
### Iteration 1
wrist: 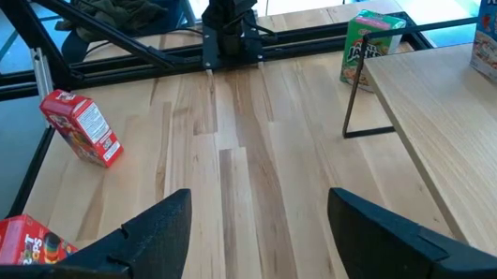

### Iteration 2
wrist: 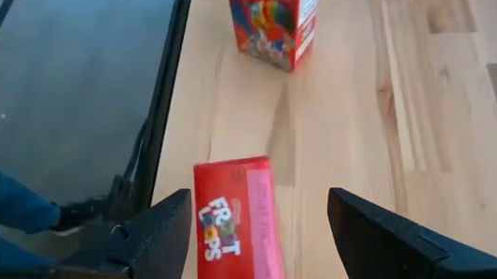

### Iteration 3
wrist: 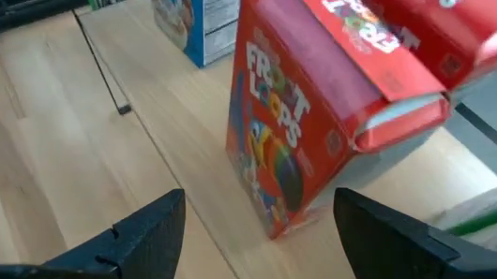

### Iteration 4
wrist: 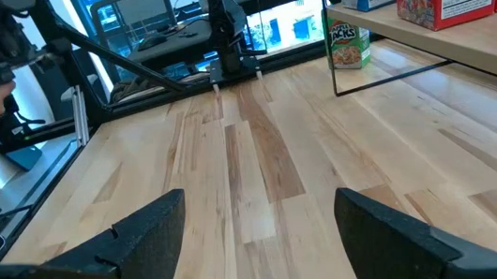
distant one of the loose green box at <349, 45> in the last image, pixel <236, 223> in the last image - the loose green box at <349, 45> in the last image
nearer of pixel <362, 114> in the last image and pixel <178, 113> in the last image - pixel <362, 114> in the last image
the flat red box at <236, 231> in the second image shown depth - 143 mm
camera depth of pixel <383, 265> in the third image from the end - 73 mm
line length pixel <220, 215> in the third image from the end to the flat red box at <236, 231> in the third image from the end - 11 mm
